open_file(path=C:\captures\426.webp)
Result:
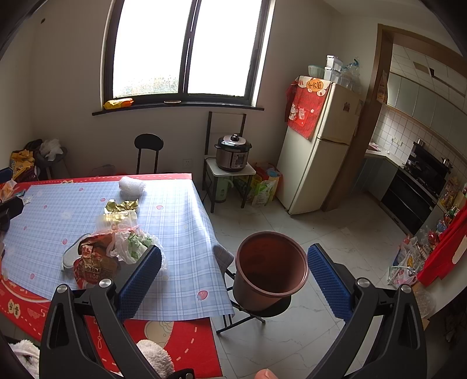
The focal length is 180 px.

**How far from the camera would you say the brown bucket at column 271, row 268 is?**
69.9 cm

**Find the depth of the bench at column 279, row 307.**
63.8 cm

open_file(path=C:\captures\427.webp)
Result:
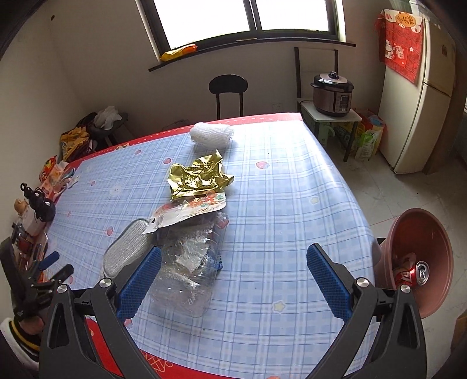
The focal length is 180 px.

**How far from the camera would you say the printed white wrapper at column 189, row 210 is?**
30.2 cm

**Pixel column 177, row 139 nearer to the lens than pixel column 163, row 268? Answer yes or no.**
no

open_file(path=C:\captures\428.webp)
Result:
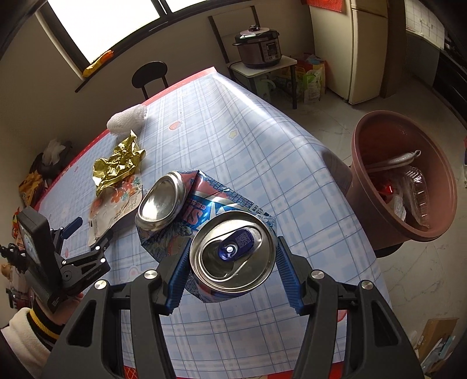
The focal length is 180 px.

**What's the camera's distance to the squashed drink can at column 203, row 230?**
10.1 cm

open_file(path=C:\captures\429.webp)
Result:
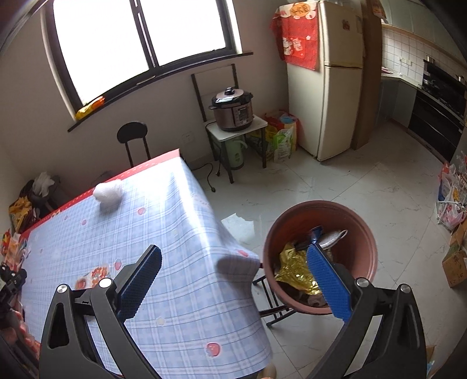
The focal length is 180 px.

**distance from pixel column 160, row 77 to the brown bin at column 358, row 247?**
142.1 cm

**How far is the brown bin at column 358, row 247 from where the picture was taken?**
34.0 cm

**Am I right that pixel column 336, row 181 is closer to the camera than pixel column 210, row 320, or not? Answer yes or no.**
no

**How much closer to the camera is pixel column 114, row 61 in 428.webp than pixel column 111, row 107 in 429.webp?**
22.7 cm

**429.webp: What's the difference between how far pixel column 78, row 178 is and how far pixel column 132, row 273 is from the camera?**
105.7 cm

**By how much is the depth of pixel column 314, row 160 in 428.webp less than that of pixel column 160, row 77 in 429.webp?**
84.8 cm

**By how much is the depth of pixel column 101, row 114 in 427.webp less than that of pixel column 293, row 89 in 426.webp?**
46.1 cm

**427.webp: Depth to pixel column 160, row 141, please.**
57.1 cm

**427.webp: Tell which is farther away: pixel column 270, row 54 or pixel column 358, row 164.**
pixel column 358, row 164

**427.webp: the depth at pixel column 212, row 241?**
26.8 cm

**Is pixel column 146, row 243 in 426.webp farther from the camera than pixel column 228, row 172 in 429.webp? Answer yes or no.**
no

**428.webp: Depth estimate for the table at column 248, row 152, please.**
22.0 cm

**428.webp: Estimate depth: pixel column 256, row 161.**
20.7 cm

